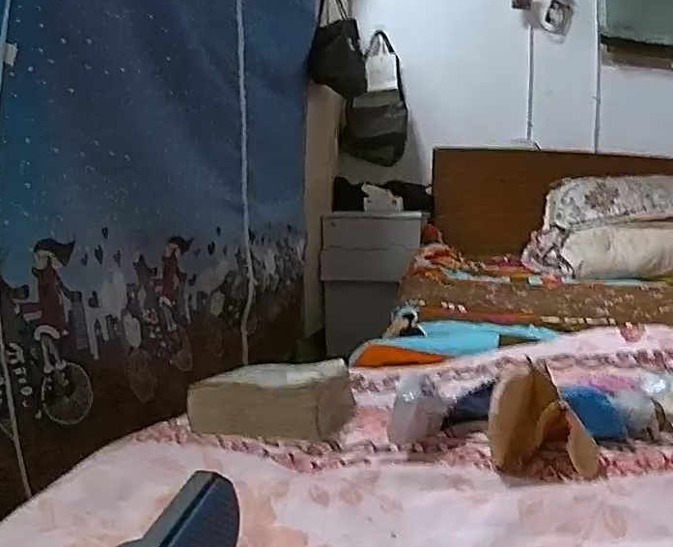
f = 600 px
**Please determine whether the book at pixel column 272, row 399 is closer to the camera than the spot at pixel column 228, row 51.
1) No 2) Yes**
2

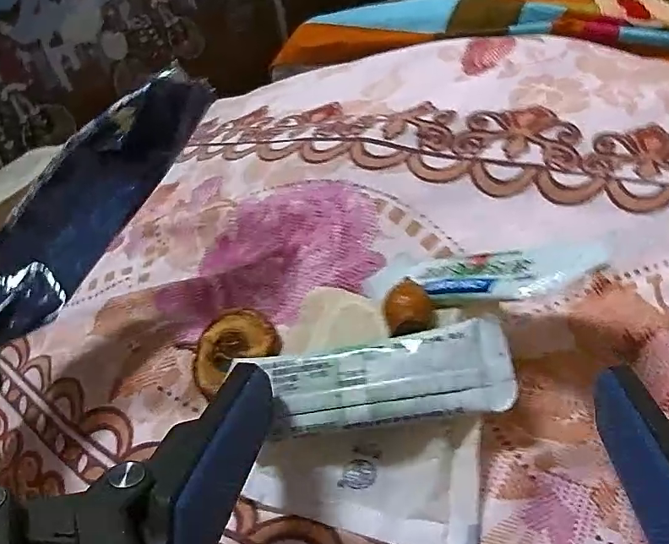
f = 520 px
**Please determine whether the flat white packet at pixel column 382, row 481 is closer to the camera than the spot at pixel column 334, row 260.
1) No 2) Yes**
2

